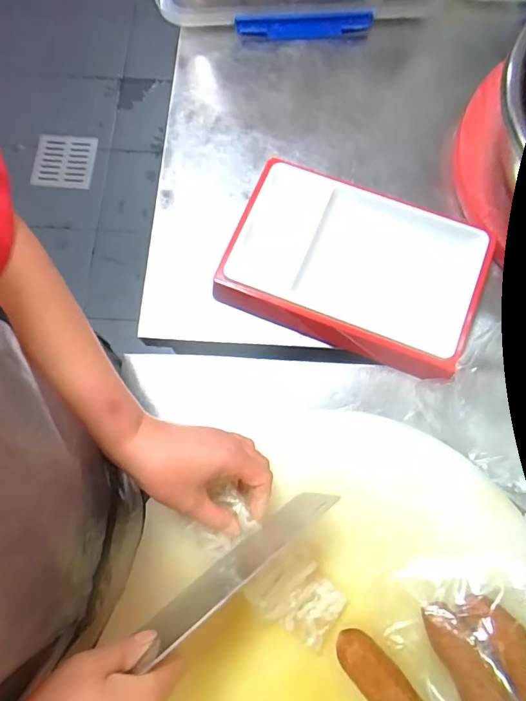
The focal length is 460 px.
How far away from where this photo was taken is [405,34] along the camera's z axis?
0.666m

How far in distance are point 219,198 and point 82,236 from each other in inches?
45.87

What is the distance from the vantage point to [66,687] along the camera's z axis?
0.252 metres

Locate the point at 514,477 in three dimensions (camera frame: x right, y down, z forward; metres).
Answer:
(0.227, 0.115, 0.413)

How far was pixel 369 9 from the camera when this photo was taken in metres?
0.651

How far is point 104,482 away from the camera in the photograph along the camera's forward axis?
34.1cm

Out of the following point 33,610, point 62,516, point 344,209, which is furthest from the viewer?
point 344,209

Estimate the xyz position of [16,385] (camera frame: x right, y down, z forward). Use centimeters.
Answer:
(-12.3, 1.8, 22.8)

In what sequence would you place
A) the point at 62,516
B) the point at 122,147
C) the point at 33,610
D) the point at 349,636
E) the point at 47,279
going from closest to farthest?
the point at 33,610 → the point at 62,516 → the point at 47,279 → the point at 349,636 → the point at 122,147

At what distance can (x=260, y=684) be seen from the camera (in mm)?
395

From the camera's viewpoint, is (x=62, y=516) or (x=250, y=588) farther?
(x=250, y=588)

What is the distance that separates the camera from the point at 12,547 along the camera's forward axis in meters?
0.225

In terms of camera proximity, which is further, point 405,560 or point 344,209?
point 344,209

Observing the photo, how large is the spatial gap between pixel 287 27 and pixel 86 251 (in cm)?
113.4

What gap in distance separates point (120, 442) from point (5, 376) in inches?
5.28

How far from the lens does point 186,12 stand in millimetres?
690

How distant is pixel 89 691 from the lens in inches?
10.06

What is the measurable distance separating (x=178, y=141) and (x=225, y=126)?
2.68 inches

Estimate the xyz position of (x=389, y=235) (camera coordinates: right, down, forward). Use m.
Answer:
(0.146, -0.133, 0.528)

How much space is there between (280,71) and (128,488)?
60.6 centimetres

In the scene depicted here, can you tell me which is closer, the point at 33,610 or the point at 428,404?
the point at 33,610

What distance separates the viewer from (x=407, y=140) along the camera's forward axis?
624mm

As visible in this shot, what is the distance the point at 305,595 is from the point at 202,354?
0.281 meters
